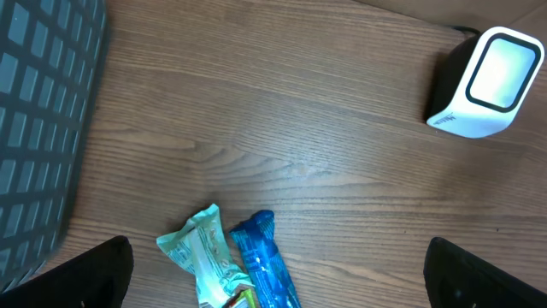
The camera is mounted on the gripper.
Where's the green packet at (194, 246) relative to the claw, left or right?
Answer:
left
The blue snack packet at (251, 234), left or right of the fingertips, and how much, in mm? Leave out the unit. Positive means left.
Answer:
+27
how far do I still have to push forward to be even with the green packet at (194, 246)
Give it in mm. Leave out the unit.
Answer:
164
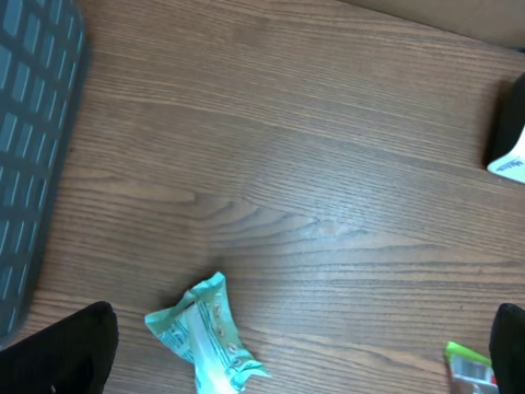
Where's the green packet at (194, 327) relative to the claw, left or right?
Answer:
left
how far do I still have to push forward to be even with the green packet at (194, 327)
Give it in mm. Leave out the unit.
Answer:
159
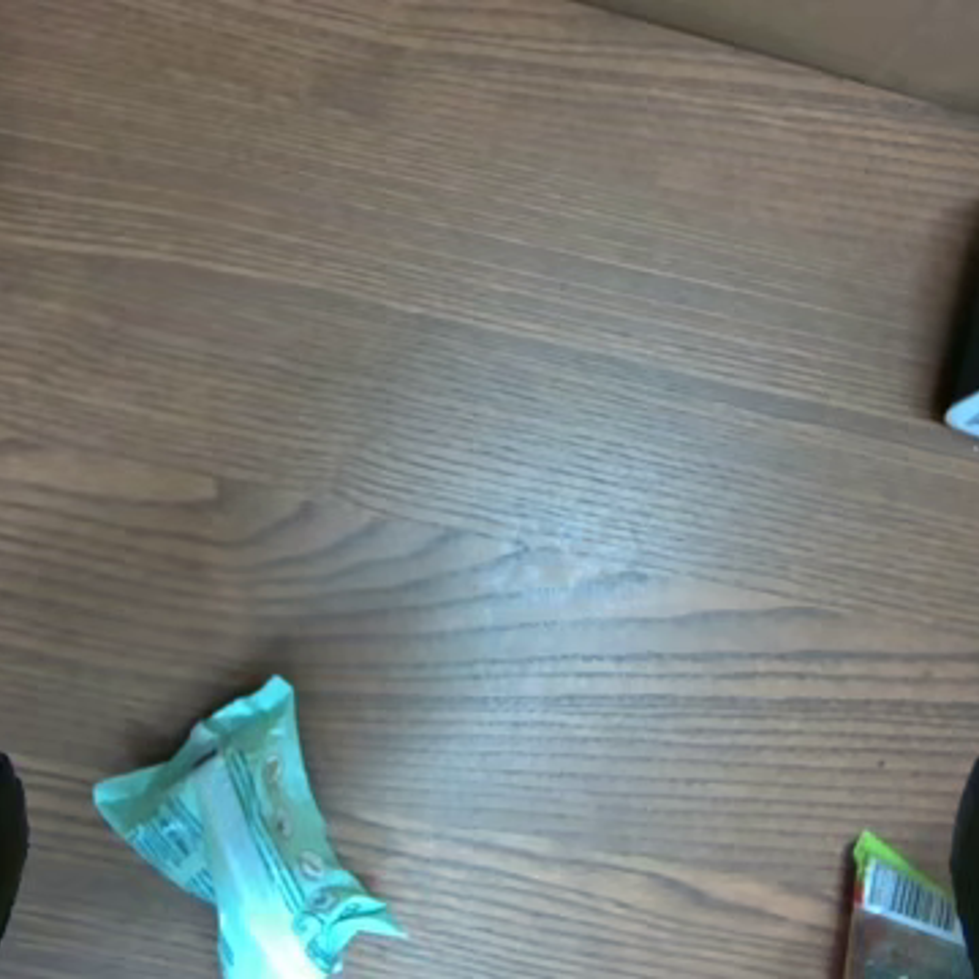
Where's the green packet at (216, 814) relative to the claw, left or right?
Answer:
left
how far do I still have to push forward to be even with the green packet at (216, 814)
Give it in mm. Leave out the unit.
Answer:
160
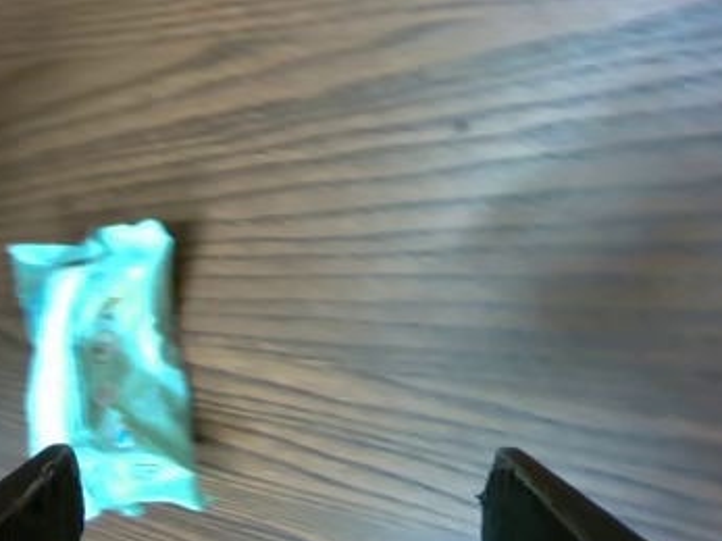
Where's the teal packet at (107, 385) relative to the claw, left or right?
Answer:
left
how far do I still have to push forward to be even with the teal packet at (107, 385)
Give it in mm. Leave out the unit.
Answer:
149
